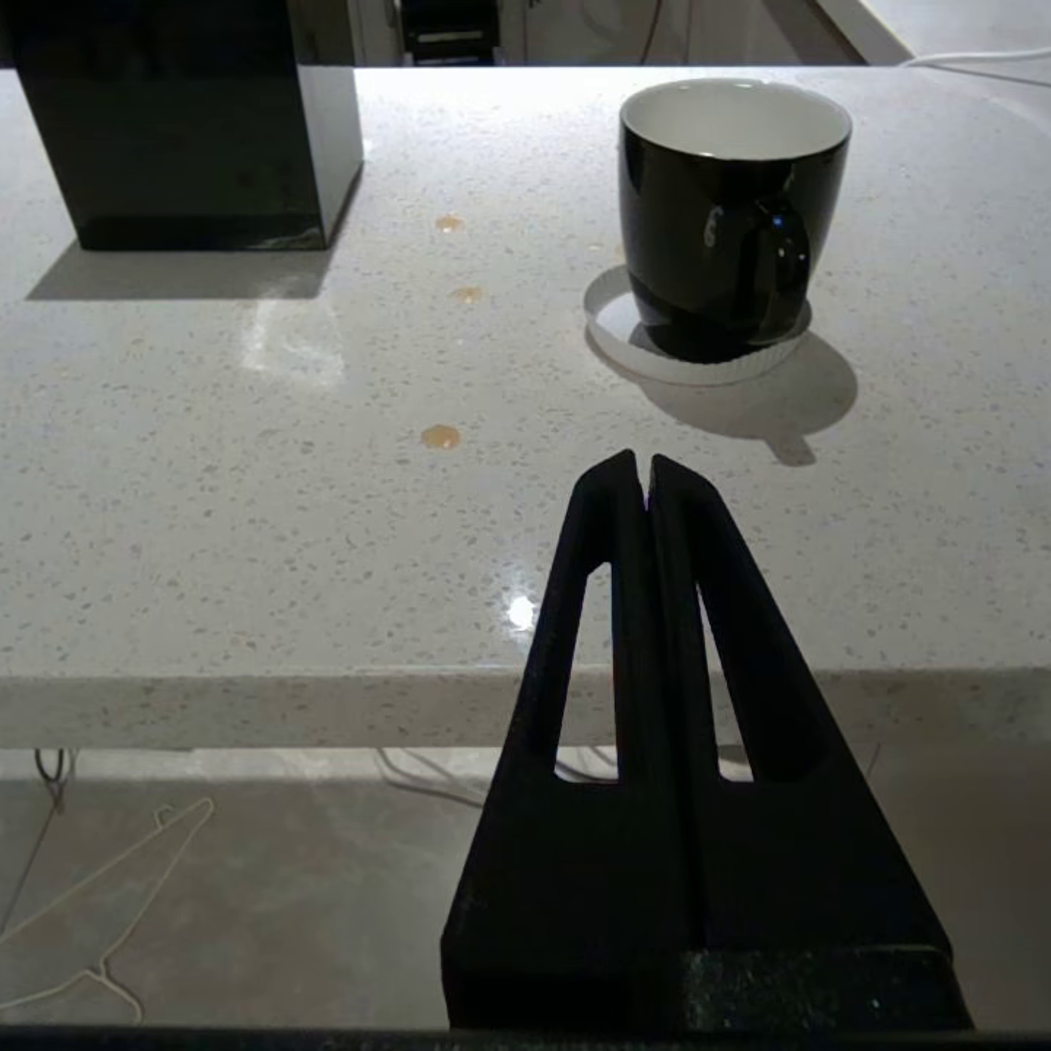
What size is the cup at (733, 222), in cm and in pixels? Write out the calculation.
True size ~ 12.1 cm
Opposite edges: (730, 360), (737, 80)
Size in the image = sqrt((737 - 730)**2 + (360 - 80)**2) = 280 px
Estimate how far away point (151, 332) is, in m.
0.440
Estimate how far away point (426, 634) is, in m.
0.304
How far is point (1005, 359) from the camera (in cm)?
42.0
